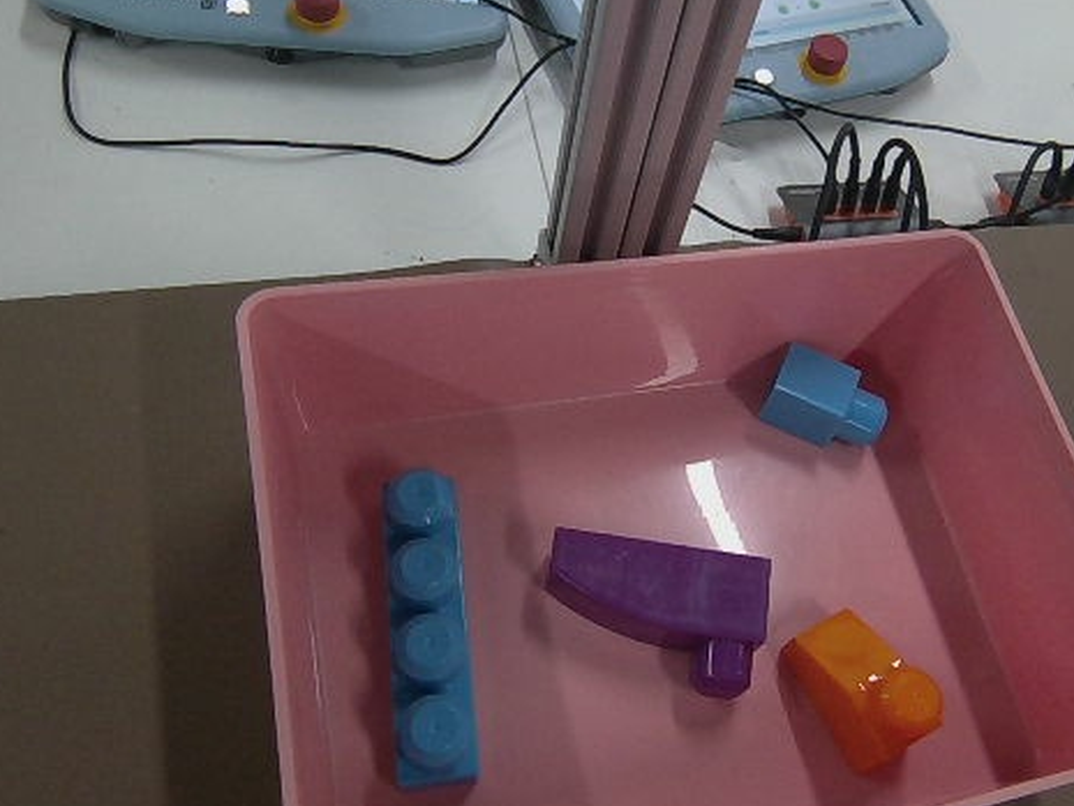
What gripper opening do I need for the orange? Roughly is fine. 0.06 meters.
i need the depth for the orange
Roughly is fine. 0.45 meters.
